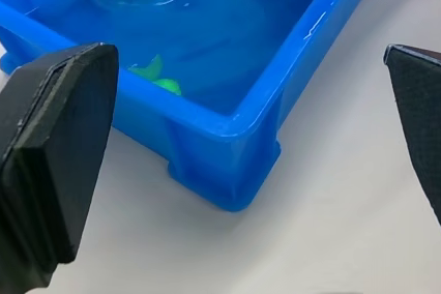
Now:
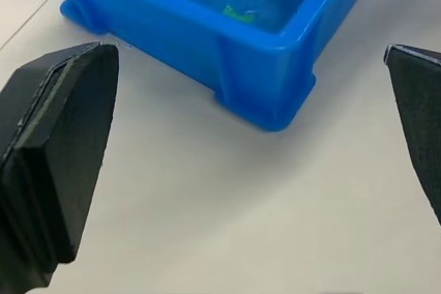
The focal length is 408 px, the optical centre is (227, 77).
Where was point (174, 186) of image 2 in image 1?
[118, 280]
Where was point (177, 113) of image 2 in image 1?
[125, 188]
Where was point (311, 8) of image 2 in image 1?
[270, 81]
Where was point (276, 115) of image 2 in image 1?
[236, 194]
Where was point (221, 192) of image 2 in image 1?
[172, 285]
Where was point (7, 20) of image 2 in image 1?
out of view
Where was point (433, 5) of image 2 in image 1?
hidden
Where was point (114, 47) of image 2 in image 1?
on the gripper
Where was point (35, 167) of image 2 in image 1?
on the gripper
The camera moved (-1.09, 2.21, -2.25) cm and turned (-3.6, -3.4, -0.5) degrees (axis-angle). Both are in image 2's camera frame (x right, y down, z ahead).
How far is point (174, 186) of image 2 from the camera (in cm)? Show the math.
Match in image 1: (118, 280)
Lens distortion: small
With the camera's turn undone = (118, 280) rotated by (3.6, 3.4, 0.5) degrees = (145, 246)
Disparity in y = 246 - 186 = 60 px
Pixels from centre = 246 - 77 = 169 px
Depth = (focal length * move down - pixels from centre * move ahead) / disparity = (408 * 2.21 - 169 * (-2.25)) / 60 = (901.68 - (-380.25)) / 60 = 1281.93 / 60 = 21.4 cm
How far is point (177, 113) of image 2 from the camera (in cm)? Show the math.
Match in image 1: (125, 188)
Lens distortion: small
With the camera's turn undone = (125, 188) rotated by (3.6, 3.4, 0.5) degrees = (151, 159)
Disparity in y = 159 - 113 = 46 px
Pixels from centre = 159 - 77 = 82 px
Depth = (focal length * move down - pixels from centre * move ahead) / disparity = (408 * 2.21 - 82 * (-2.25)) / 46 = (901.68 - (-184.5)) / 46 = 1086.18 / 46 = 23.6 cm
